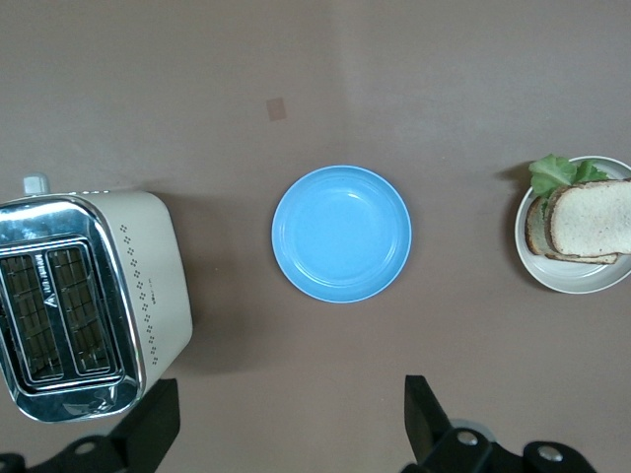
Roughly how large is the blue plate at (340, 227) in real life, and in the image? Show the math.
Physical size ≈ 19.8 cm
Edges: (272, 234), (410, 234)
Apparent size = 410 − 272 = 138 px
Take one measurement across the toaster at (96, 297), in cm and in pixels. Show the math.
Physical size ≈ 25.0 cm
Edges: (96, 191), (96, 417)
Apparent size = 417 − 191 = 226 px
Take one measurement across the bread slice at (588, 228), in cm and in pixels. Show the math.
Physical size ≈ 10.3 cm
Edges: (588, 182), (588, 255)
Apparent size = 255 − 182 = 73 px
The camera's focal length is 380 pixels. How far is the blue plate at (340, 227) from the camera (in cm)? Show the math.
Distance = focal length × physical size / apparent size = 380 × 19.8 / 138 = 54.5 cm
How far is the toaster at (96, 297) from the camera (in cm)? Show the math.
Distance = focal length × physical size / apparent size = 380 × 25.0 / 226 = 42.0 cm
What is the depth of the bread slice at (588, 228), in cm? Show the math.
Distance = focal length × physical size / apparent size = 380 × 10.3 / 73 = 53.6 cm
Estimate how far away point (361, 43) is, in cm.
52.8
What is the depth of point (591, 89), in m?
0.54
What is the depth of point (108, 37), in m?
0.53
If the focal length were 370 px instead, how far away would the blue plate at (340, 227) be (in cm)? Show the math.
Distance = focal length × physical size / apparent size = 370 × 19.8 / 138 = 53.1 cm
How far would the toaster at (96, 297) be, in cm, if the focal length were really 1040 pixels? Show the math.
Distance = focal length × physical size / apparent size = 1040 × 25.0 / 226 = 115.0 cm
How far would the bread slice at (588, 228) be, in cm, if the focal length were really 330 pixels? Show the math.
Distance = focal length × physical size / apparent size = 330 × 10.3 / 73 = 46.6 cm
